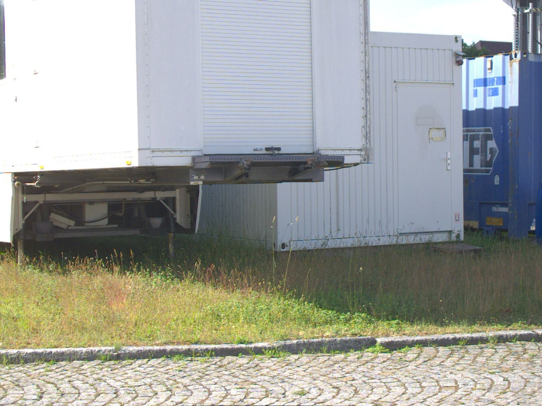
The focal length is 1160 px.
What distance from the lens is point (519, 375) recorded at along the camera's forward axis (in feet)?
26.9

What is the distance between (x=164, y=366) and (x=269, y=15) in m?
3.68

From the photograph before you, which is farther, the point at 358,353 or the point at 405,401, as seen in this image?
the point at 358,353

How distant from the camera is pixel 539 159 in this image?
16.7 metres

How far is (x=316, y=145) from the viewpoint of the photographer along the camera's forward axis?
36.3ft

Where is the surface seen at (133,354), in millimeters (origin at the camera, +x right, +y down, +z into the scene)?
(-1065, 1166, 8968)

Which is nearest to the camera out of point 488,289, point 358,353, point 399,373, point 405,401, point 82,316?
point 405,401

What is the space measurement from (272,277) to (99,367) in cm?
274

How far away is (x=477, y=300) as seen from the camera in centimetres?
1092

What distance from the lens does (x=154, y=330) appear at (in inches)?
378

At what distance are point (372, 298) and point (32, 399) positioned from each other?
12.9 ft

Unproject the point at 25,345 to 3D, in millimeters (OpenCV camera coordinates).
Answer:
(-1988, 1146, 9366)

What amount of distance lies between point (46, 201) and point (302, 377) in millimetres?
6539

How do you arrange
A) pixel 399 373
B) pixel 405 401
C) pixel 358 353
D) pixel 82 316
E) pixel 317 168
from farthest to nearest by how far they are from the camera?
pixel 317 168, pixel 82 316, pixel 358 353, pixel 399 373, pixel 405 401

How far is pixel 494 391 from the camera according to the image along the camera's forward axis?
25.2ft

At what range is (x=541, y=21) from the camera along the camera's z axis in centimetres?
2460

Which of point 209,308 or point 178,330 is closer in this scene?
point 178,330

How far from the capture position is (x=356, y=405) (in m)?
7.30

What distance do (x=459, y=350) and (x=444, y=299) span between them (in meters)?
1.53

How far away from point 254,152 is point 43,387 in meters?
3.50

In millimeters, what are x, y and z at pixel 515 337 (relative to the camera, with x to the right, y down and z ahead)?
(2003, 1101, 9549)

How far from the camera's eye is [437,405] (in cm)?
725

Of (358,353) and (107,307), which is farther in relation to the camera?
(107,307)
